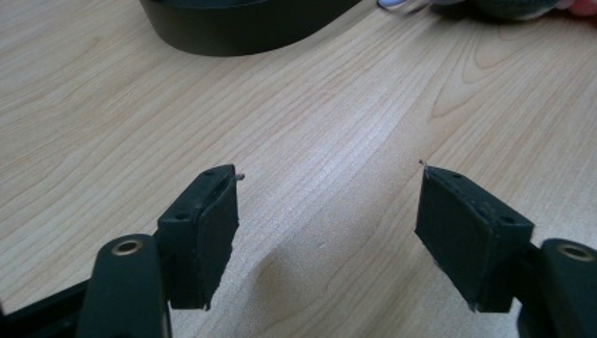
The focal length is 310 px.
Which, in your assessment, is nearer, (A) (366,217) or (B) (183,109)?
(A) (366,217)

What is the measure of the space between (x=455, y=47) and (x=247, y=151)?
5.23 inches

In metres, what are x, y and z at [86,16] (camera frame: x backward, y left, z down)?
(-0.239, 0.167, -0.121)

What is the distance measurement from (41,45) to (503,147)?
0.992 feet

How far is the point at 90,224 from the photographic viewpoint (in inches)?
5.29

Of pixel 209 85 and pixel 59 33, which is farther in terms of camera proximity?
pixel 59 33

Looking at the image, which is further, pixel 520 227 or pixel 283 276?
pixel 283 276

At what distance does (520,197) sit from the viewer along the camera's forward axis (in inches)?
4.78

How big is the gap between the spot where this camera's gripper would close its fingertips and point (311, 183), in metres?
0.021

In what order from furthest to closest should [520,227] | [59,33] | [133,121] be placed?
[59,33], [133,121], [520,227]

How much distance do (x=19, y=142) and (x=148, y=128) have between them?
7.4 cm

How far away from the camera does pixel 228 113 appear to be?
164 millimetres

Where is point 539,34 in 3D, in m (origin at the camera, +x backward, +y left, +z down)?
(-0.173, -0.137, -0.077)

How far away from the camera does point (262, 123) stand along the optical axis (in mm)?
157

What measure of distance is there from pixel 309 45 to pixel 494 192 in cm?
13.0

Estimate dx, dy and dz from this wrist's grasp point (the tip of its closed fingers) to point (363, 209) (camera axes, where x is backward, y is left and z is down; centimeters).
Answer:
(-1.2, -1.7, 0.9)

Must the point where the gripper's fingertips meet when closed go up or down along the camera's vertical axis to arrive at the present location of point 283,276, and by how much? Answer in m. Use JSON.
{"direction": "down", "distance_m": 0.033}

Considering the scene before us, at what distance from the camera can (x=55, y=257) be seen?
5.03 inches

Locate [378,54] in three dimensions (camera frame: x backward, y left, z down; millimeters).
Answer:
(-178, -46, -67)

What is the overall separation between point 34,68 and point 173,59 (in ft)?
0.329

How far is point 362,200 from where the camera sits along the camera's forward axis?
0.419ft

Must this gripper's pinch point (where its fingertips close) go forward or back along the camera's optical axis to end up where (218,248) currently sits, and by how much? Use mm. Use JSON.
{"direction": "back", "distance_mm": 31}

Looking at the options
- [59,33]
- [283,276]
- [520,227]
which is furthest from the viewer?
[59,33]

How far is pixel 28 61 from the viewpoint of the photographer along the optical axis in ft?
0.693

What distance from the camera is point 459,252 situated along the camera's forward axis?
7.6 centimetres

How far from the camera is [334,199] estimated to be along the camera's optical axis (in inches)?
5.10

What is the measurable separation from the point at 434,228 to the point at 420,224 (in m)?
0.024
